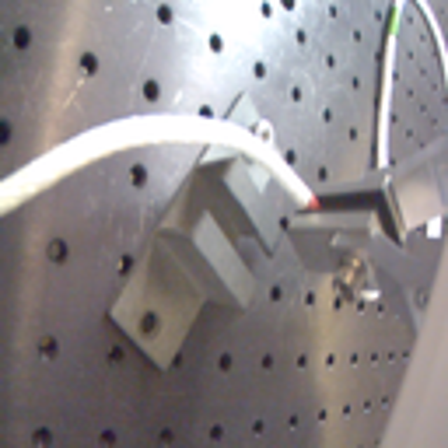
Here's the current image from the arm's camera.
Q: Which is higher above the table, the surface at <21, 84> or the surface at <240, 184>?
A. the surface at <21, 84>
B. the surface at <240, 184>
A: B
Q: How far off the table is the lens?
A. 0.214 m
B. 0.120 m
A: B
